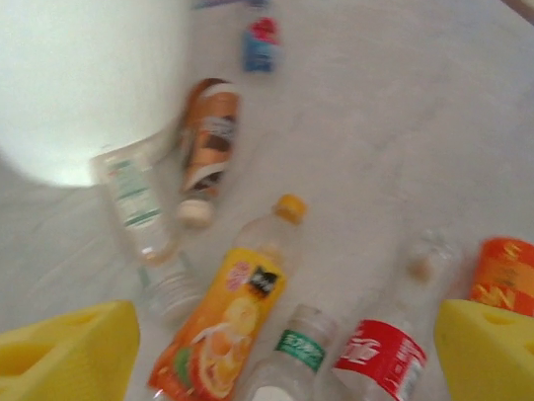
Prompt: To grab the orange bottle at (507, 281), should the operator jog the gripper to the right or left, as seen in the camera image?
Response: right

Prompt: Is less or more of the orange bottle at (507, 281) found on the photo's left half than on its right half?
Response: less

